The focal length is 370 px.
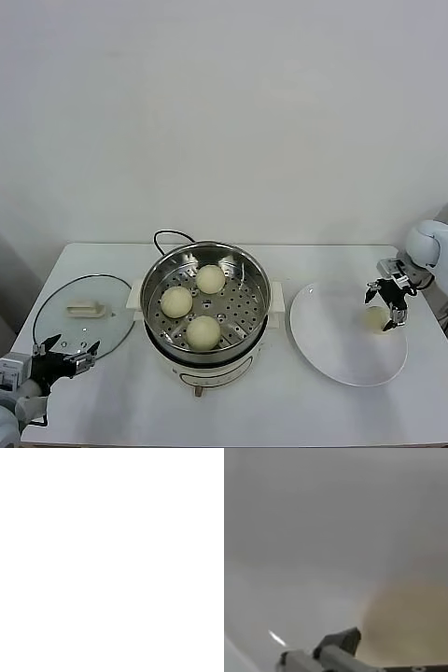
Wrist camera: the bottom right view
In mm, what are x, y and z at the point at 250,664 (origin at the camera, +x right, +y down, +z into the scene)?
(-60, 76, 286)

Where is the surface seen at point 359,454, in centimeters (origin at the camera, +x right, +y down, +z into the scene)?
(1.8, -7.7, 26.8)

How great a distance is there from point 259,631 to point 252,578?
1.53 inches

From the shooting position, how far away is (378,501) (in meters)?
0.267

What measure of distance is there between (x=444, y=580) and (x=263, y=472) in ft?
0.499

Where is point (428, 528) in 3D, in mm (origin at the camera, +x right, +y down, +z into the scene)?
(68, -23, 262)

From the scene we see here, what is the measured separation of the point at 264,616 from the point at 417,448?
16.5 centimetres

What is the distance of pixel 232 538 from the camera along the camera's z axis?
281mm

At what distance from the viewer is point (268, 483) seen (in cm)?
27.7

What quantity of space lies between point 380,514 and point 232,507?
4.15 inches

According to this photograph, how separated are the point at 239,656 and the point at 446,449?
8.41 inches

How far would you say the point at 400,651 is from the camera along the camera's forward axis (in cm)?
26.0

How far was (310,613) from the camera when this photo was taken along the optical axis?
276 millimetres

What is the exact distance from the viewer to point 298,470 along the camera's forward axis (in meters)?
0.274

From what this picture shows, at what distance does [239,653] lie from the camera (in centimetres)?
28.7

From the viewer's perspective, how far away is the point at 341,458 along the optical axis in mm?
270

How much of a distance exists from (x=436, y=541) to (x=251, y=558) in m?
0.135

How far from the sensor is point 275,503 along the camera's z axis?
0.278 meters
